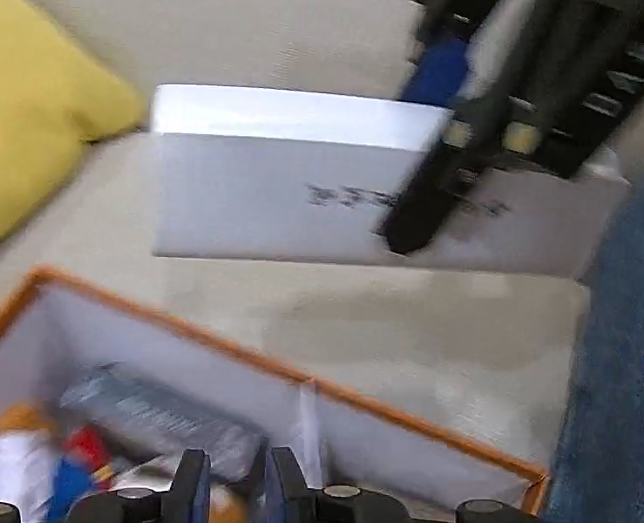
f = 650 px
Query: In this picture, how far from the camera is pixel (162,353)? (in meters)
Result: 0.255
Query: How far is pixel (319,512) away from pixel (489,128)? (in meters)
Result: 0.106
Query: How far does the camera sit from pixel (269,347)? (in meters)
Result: 0.347
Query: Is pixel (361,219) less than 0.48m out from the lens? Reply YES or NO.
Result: YES
